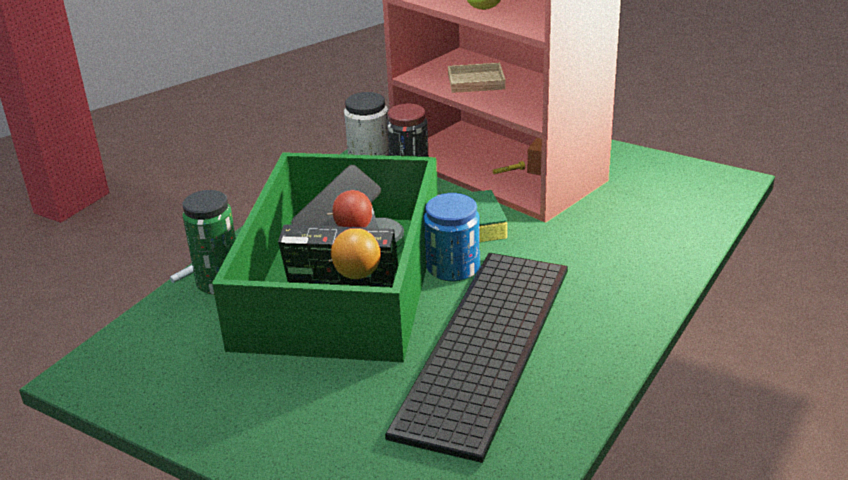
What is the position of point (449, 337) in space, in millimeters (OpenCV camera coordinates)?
(36, 138, 1453)

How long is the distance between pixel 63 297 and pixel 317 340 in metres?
1.965

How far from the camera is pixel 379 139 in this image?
6.019 ft

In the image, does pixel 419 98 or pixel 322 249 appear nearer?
pixel 322 249

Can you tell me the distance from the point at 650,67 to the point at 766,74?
1.565 ft

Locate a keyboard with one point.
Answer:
(479, 359)

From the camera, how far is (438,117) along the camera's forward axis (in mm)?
1982

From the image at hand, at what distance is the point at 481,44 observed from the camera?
75.25 inches

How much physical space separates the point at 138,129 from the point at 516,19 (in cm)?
278.2

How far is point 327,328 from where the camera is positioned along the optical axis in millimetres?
1423

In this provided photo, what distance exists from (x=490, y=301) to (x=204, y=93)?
122.70 inches

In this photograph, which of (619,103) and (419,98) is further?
(619,103)

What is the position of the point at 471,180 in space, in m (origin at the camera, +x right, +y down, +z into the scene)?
(0.085, -0.106, 1.836)

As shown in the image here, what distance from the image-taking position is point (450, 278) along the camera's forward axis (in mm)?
1587

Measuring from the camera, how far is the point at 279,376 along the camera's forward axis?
1.423m

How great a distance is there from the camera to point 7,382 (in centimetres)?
282.3

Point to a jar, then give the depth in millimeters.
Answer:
(366, 124), 1810 millimeters

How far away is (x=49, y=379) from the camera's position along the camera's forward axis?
143.7 centimetres
